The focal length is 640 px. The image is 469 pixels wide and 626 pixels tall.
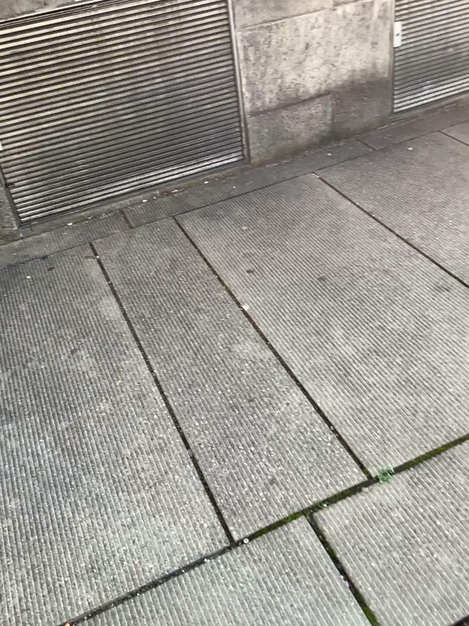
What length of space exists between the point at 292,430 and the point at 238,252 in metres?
0.99

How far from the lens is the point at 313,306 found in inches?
90.4

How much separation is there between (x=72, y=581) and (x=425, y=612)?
2.73ft

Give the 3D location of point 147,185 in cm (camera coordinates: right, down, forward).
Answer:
(-42, -61, 308)

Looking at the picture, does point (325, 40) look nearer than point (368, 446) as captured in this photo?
No

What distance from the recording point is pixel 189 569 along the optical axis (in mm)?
1575

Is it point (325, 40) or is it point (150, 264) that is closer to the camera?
point (150, 264)

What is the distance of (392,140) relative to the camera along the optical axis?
3296 millimetres

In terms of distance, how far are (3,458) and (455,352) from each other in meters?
1.43

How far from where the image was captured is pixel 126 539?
1662 millimetres

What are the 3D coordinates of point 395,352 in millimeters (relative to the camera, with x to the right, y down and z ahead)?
(519, 126, 2061)

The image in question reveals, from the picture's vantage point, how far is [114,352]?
225 cm

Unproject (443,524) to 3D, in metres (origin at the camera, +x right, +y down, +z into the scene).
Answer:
(0.51, 0.51, 1.57)

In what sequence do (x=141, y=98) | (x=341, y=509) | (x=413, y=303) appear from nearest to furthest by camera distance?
(x=341, y=509) < (x=413, y=303) < (x=141, y=98)

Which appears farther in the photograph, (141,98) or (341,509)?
(141,98)

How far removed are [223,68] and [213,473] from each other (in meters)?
1.93

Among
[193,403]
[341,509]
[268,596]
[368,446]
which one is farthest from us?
[193,403]

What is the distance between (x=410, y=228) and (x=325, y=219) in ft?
1.20

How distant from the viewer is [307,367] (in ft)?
6.76

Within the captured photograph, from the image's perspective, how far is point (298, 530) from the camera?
1.61m

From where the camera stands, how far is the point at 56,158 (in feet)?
9.40

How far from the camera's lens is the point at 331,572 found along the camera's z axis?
4.97 feet

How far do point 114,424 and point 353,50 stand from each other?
86.3 inches
